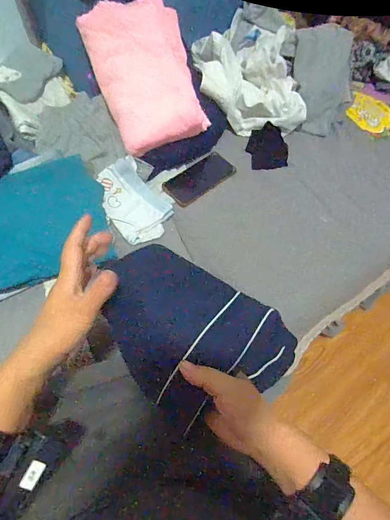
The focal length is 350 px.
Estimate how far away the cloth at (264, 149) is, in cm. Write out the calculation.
Edge pixels: (267, 122), (267, 170)
Real size ≈ 10.7 cm
Size in the image = 170 - 122 = 48 px
Distance = focal length · real size / size in the image = 350 · 10.7 / 48 = 78.0 cm
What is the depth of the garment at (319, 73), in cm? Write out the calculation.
Edge pixels: (324, 24), (320, 136)
Real size ≈ 26.5 cm
Size in the image = √((324 - 320)² + (136 - 24)²) = 112 px
Distance = focal length · real size / size in the image = 350 · 26.5 / 112 = 82.8 cm
